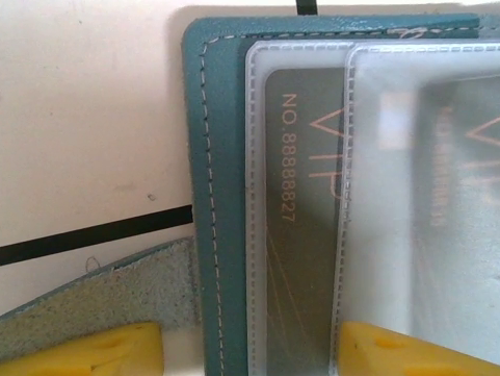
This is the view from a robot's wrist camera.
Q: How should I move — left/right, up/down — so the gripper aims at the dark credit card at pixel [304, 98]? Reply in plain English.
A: 0.010 meters right and 0.053 meters up in the end effector's frame.
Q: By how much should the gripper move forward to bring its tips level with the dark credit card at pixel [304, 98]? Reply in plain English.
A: Something like 0.008 meters.
